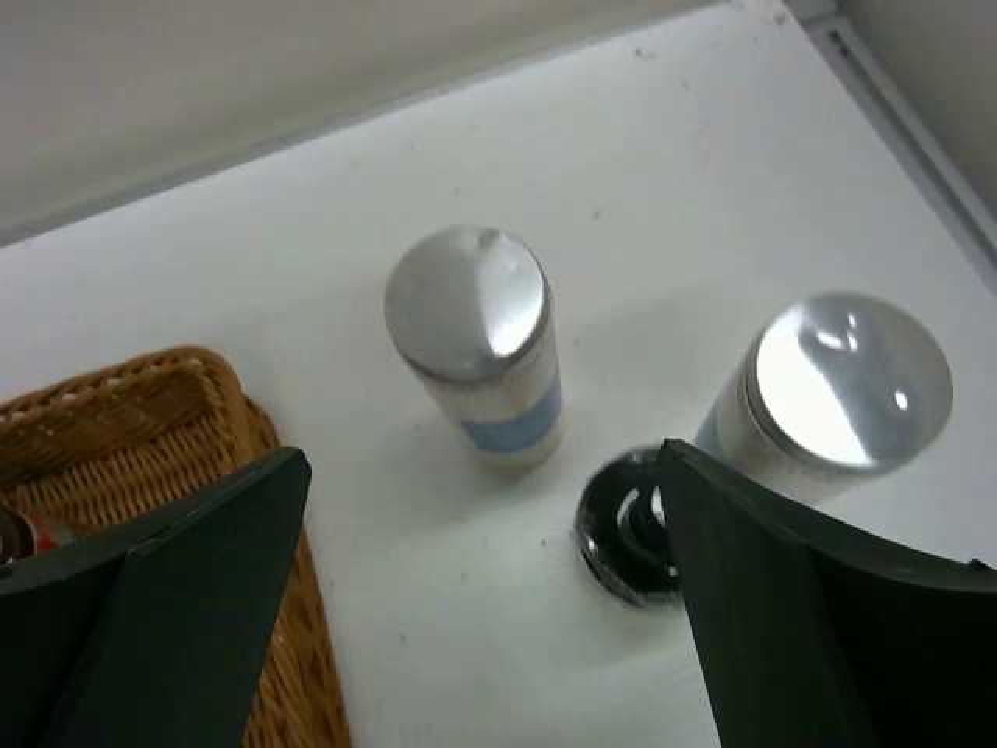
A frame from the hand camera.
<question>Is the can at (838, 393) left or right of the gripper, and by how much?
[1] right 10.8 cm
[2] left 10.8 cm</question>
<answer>[1]</answer>
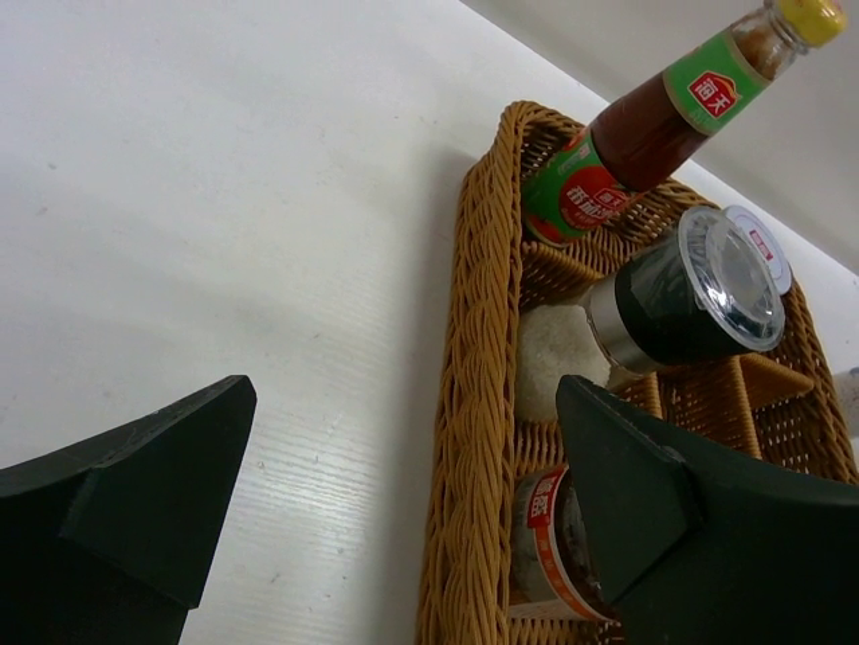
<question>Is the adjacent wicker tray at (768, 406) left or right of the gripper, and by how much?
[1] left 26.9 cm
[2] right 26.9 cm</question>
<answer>[2]</answer>
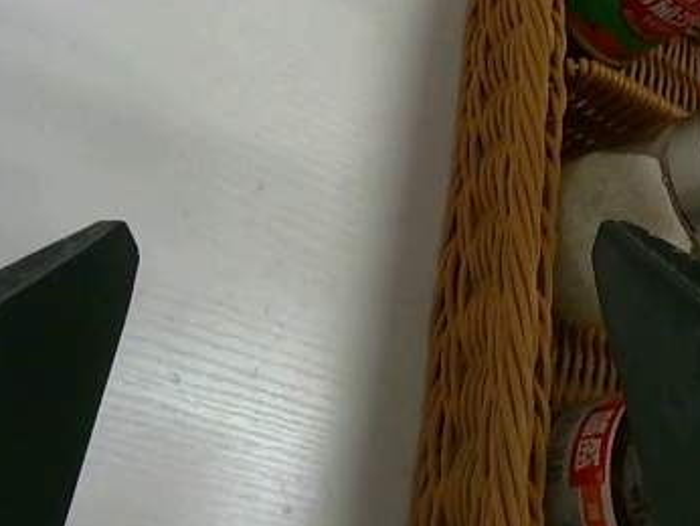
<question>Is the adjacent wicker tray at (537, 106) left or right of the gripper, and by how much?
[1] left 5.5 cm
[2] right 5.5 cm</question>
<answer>[2]</answer>
